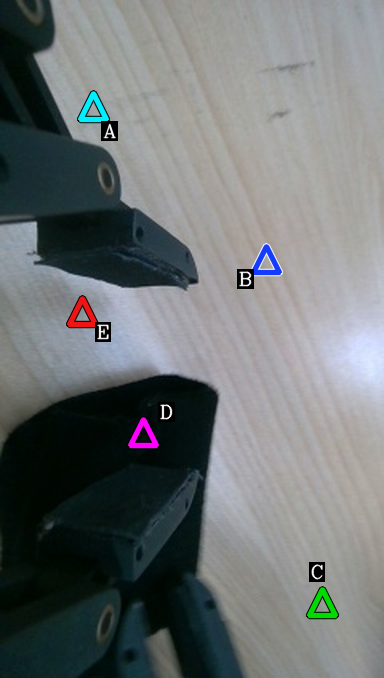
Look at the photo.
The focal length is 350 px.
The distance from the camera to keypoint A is 131 millimeters.
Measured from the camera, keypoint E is 131 millimeters away.
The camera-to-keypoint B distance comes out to 174 millimeters.
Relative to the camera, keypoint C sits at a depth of 198 millimeters.
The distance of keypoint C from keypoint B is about 197 millimeters.
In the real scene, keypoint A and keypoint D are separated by 122 millimeters, point to point.
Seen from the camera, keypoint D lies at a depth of 101 millimeters.
